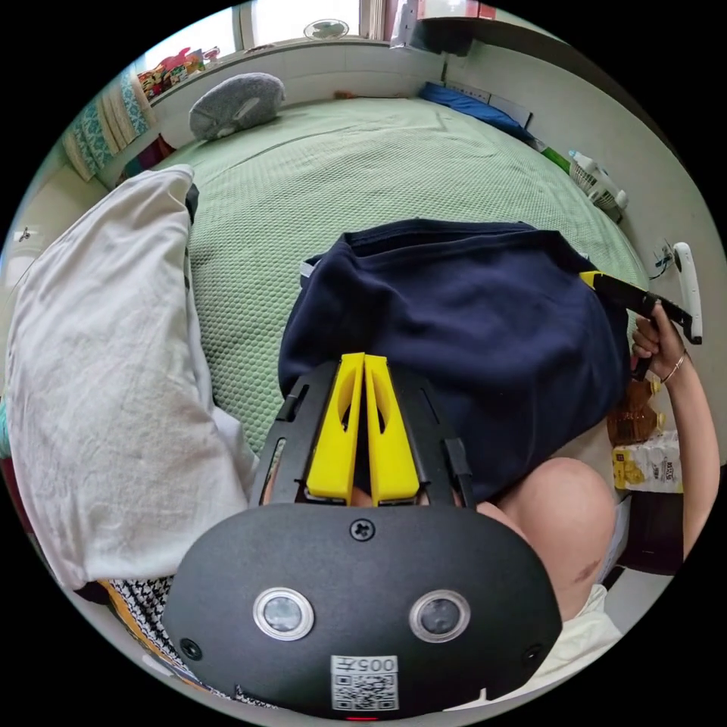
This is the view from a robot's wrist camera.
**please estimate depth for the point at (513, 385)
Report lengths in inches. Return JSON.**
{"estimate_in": 6.7}

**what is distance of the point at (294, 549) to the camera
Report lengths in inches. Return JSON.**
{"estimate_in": 1.6}

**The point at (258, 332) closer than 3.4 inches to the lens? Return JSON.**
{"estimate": false}

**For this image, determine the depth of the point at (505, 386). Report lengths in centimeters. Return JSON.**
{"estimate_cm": 17.0}

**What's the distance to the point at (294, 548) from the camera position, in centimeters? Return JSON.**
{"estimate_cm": 4.1}

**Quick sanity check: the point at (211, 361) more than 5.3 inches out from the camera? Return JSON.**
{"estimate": true}

